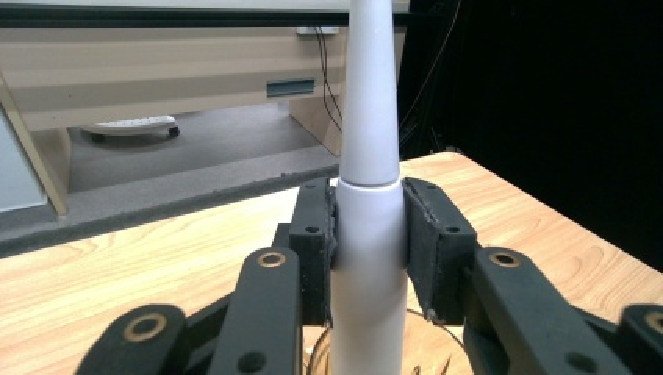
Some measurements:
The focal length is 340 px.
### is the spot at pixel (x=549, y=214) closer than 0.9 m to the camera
Yes.

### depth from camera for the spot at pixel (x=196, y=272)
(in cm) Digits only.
30.5

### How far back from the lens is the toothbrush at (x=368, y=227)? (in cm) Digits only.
9.2

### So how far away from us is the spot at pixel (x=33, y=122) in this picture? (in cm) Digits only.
100.9

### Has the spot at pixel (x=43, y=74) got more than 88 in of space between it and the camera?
No.

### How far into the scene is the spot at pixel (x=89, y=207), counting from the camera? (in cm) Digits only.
120.1

